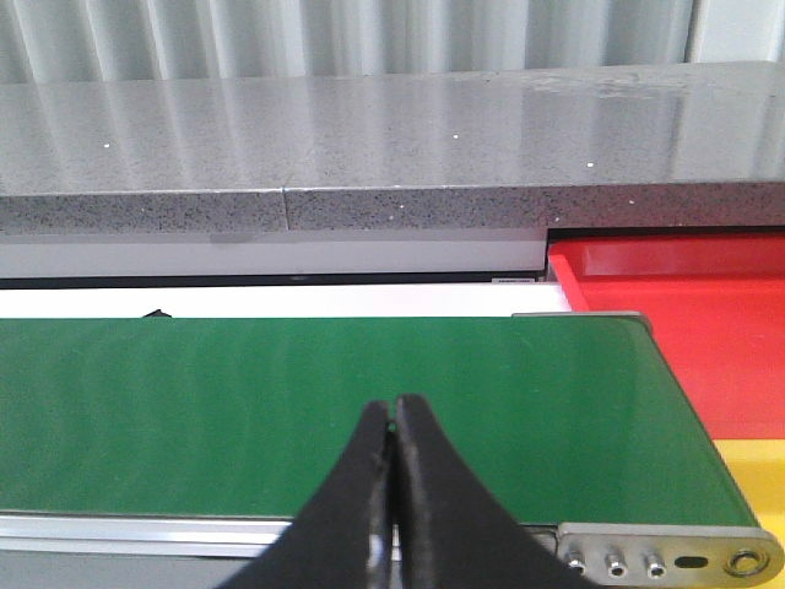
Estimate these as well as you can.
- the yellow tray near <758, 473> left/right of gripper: right
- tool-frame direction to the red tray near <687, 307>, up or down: down
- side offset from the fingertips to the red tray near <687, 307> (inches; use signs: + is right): +9.3
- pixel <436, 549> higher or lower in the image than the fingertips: lower
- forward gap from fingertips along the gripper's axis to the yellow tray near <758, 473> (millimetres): 155
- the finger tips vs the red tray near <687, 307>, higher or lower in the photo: lower
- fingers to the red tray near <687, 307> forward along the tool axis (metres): 0.358
